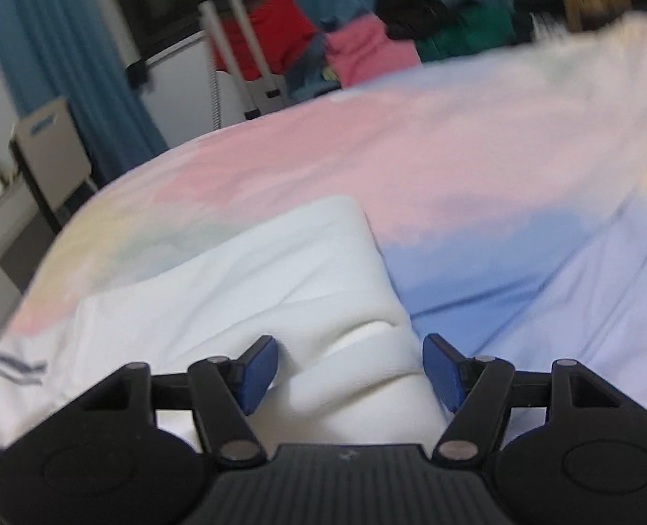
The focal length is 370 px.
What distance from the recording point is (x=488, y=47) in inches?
39.23

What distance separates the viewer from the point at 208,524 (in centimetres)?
4.2

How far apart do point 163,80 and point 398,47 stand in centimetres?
115.5

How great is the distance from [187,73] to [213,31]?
690 mm

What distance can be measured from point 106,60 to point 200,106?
1.876 feet

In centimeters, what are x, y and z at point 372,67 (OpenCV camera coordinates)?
(17.5, -74.2, 126.3)

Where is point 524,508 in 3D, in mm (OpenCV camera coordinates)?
(29, 37, 40)

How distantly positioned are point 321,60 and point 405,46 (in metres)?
0.342

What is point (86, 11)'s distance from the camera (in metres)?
1.238

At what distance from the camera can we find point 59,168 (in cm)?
116.4

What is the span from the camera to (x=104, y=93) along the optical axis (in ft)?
4.847

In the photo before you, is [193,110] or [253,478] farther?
[193,110]

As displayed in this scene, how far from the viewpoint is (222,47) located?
102.8 centimetres

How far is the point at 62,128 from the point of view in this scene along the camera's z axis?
1174mm

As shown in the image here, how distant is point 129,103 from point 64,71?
435 mm

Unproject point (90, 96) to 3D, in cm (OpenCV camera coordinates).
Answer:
(-118.3, -82.6, 145.9)

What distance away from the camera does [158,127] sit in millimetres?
1722

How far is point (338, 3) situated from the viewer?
52.89 inches

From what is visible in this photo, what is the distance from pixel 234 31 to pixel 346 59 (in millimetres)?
453
